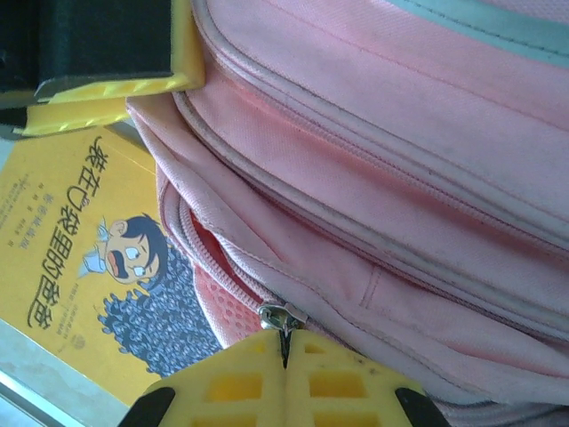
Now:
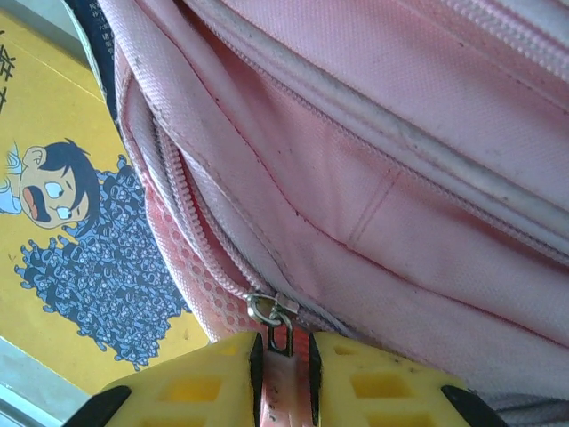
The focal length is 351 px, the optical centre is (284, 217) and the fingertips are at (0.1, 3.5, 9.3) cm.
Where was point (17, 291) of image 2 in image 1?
[99, 335]
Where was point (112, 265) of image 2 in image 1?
[176, 312]
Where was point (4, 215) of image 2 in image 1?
[92, 274]
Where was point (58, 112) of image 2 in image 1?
[137, 193]
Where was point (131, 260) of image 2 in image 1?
[192, 307]
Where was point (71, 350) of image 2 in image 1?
[141, 385]
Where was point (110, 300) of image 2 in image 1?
[174, 341]
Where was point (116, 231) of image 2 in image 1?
[180, 285]
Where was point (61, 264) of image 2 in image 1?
[135, 312]
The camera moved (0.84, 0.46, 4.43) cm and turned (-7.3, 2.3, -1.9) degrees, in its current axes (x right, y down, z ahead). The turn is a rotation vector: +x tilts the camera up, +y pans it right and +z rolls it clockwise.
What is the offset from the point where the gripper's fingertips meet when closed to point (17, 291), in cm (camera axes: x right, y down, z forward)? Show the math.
In image 1: (99, 335)
Lens distortion: small
Without the rotation = (99, 335) rotated by (7.3, -2.3, 1.9) degrees = (84, 283)
Shift in x = 84 - 17 = 67 px
Pixels from centre = 84 - 284 = -200 px
Depth = (focal length * move right - pixels from centre * move ahead) / shift = (351 * 0.84 - (-200) * 4.43) / 67 = (294.84 - (-886)) / 67 = 1180.84 / 67 = 17.6 cm
Right of the camera ≈ -13.6 cm
Down from the camera ≈ 3.8 cm
From the fingertips = (right, down, depth) - fingertips = (-13.6, 3.8, 17.6) - (0.1, 3.5, 9.3) = (-13.7, 0.3, 8.3) cm
Is that point where the fingertips would close? no
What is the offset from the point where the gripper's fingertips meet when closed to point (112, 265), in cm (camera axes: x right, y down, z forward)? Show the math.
In image 1: (176, 312)
Lens distortion: small
Without the rotation = (176, 312) rotated by (7.3, -2.3, 1.9) degrees = (161, 263)
Shift in x = 161 - 112 = 49 px
Pixels from centre = 161 - 284 = -123 px
Depth = (focal length * move right - pixels from centre * move ahead) / shift = (351 * 0.84 - (-123) * 4.43) / 49 = (294.84 - (-544.89)) / 49 = 839.73 / 49 = 17.1 cm
Right of the camera = (x - centre x) * depth / focal length = (112 - 284) * 17.1 / 351 = -8.4 cm
Down from the camera = (y - centre y) * depth / focal length = (265 - 217) * 17.1 / 351 = 2.3 cm
From the fingertips = (right, down, depth) - fingertips = (-8.4, 2.3, 17.1) - (0.1, 3.5, 9.3) = (-8.5, -1.2, 7.8) cm
Is that point where the fingertips would close? no
